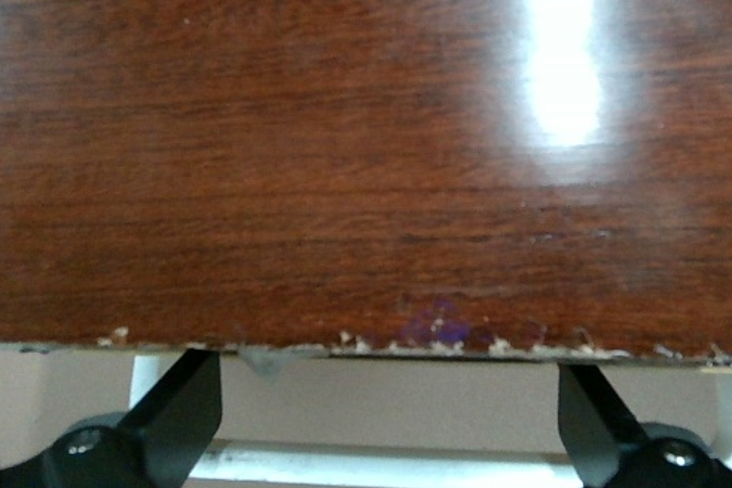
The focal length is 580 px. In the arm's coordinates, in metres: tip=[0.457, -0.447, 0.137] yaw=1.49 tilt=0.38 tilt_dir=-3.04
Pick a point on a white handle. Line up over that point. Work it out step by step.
White handle: pixel (392, 466)
Where the gripper would land: (428, 355)
Offset right in the image ≈ 0.002 m
Offset up in the image ≈ -0.022 m
Image right, in the arm's axes = (cos(yaw), sin(yaw)) = (cos(1.49), sin(1.49)) = (0.081, 0.997)
Image up, in the arm's axes = (-sin(yaw), cos(yaw)) = (-0.997, 0.081)
Move = offset right × image right + offset up × image up = 0.002 × (0.081, 0.997) + (-0.022) × (-0.997, 0.081) = (0.022, 0.000) m
Target = tip + move = (0.457, -0.447) + (0.022, 0.000) = (0.479, -0.447) m
Length of the move = √(0.022² + 0.000²) = 0.022 m
Lined up before the move (within 0.02 m)? 0.022 ≥ 0.02, so no
